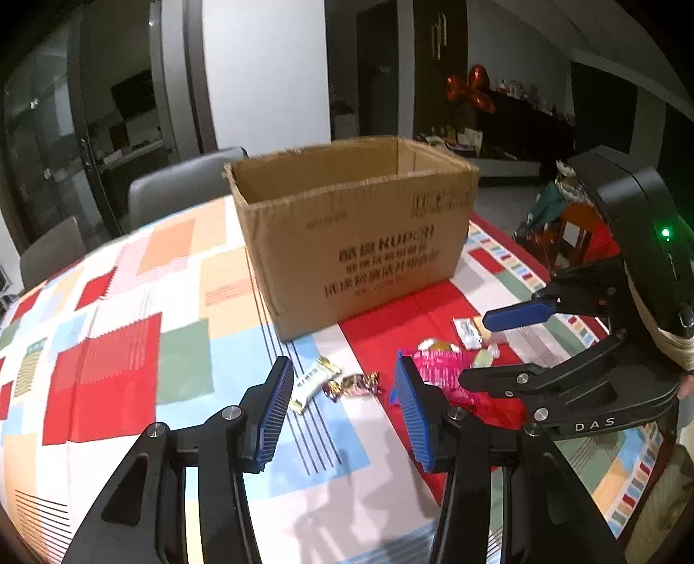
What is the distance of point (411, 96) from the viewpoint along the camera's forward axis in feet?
6.286

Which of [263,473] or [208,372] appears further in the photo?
[208,372]

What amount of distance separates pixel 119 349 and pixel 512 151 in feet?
11.982

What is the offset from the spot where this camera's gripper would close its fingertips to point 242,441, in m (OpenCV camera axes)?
(-0.031, 0.010, -0.061)

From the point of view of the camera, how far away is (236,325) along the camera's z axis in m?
0.285

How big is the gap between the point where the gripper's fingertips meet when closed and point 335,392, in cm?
10.5

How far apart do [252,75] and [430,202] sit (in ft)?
4.128

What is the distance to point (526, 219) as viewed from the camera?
0.538 meters

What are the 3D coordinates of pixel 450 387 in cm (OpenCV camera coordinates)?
(8.7, 7.5, 19.6)

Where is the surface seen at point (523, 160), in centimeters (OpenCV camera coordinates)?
(211.8, -158.4, 232.4)

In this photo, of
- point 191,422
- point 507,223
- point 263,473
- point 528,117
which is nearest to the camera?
point 263,473

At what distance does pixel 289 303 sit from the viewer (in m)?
0.228

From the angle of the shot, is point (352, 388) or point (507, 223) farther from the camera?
point (507, 223)

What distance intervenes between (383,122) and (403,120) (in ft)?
1.433

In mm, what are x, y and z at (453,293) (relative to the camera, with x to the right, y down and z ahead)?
(135, -1, 310)

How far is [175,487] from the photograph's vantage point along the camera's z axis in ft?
0.167

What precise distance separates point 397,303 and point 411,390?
0.212 m

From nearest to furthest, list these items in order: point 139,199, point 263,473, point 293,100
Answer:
point 263,473
point 139,199
point 293,100

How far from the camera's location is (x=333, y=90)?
2.833m

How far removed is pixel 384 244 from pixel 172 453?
21.6 centimetres

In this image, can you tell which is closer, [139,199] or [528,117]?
[139,199]

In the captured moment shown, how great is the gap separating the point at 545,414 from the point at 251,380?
23.4 cm

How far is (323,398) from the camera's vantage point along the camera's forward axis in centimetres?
22.1

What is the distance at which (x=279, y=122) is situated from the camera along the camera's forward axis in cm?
110.2

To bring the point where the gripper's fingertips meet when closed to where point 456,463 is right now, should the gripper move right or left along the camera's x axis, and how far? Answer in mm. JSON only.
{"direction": "right", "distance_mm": 31}

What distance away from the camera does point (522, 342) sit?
0.249 metres

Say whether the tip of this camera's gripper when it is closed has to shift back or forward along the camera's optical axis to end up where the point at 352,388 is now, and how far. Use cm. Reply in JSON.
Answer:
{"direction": "forward", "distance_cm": 8.1}
